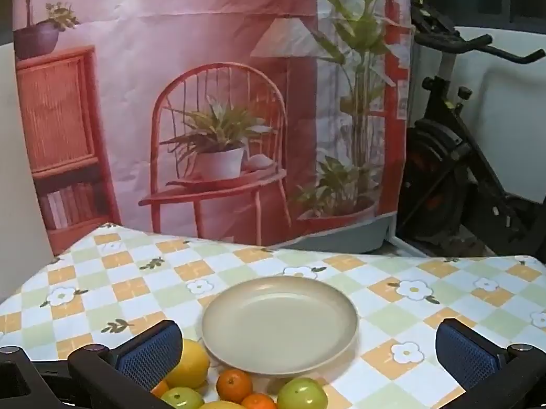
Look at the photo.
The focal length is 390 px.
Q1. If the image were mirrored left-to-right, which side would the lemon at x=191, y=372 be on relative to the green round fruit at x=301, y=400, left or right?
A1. Right

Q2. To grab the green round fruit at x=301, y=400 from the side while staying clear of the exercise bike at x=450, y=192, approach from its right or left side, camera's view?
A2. Left

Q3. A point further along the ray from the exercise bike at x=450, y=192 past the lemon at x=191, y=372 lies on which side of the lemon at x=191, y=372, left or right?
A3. Left

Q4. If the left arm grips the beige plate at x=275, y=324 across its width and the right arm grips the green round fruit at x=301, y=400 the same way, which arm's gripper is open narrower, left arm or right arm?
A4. Right arm

